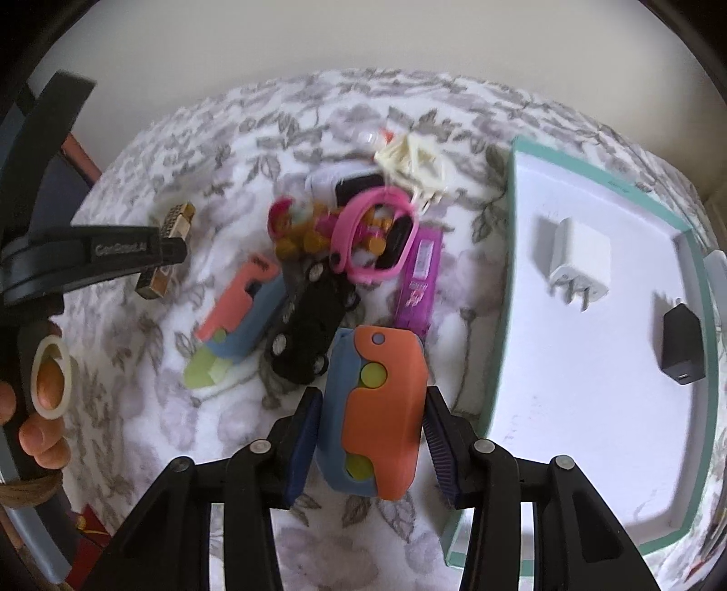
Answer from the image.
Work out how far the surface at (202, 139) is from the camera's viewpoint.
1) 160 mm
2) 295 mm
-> 2
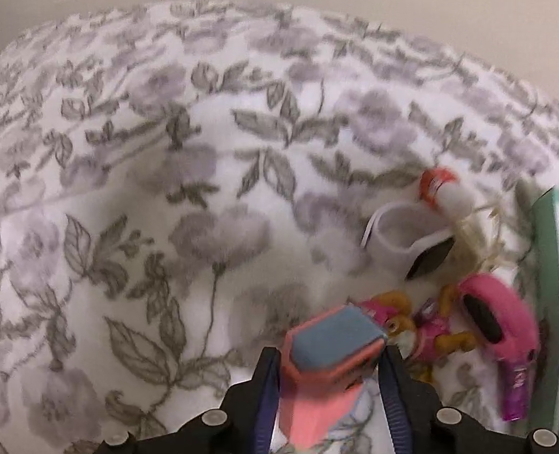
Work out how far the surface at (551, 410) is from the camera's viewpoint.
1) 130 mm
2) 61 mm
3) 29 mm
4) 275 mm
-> 1
